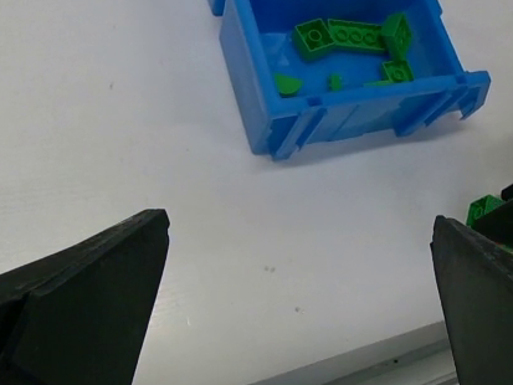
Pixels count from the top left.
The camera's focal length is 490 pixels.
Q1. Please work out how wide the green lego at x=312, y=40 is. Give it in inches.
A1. 1.5 inches

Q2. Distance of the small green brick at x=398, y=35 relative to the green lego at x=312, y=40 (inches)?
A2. 3.7 inches

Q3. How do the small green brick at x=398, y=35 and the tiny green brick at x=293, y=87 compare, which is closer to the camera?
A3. the tiny green brick

